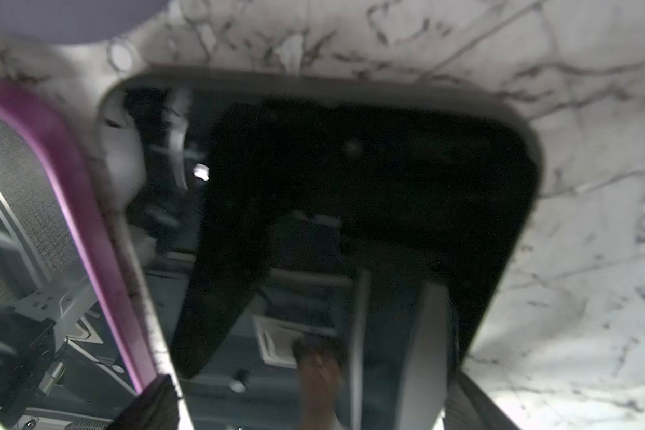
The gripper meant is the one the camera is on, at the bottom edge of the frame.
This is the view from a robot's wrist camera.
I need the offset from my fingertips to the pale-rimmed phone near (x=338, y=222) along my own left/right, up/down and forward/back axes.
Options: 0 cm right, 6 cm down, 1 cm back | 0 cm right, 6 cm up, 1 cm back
0 cm right, 6 cm up, 1 cm back
